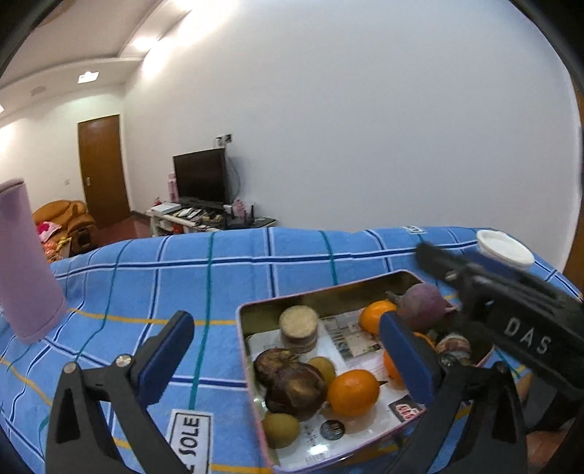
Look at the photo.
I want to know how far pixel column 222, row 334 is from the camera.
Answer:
22 cm
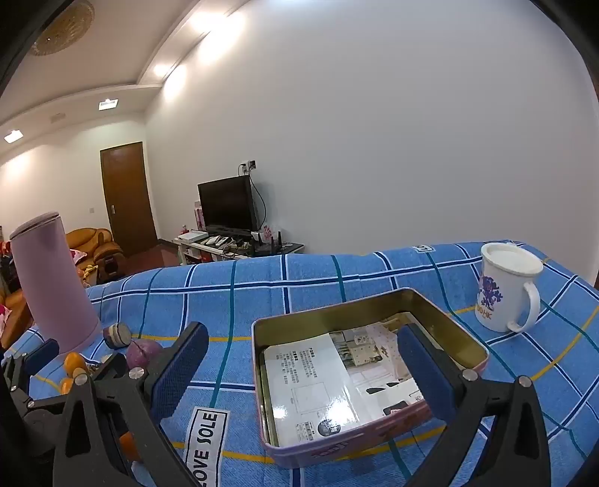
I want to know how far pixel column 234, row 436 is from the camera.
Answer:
15 cm
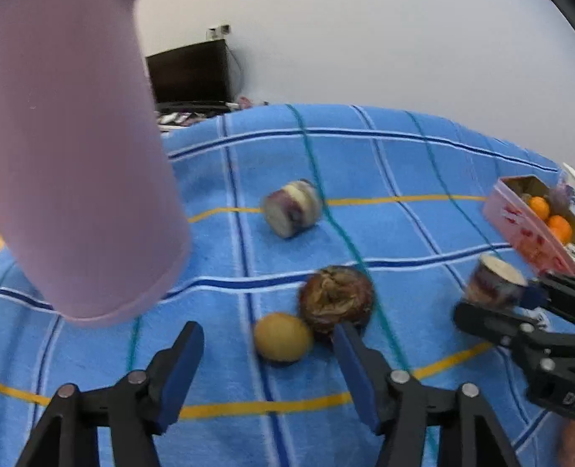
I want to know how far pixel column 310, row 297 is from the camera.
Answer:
13 cm
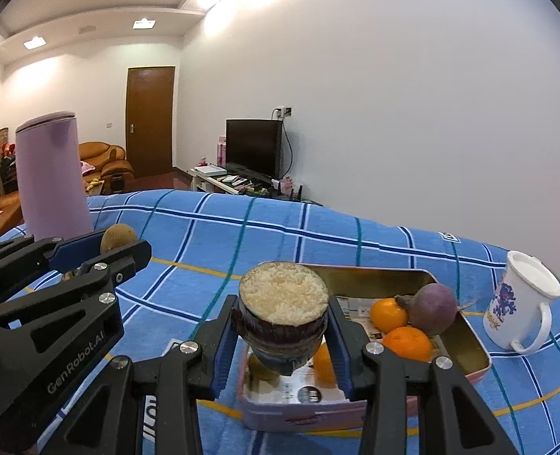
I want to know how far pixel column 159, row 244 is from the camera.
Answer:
31 cm
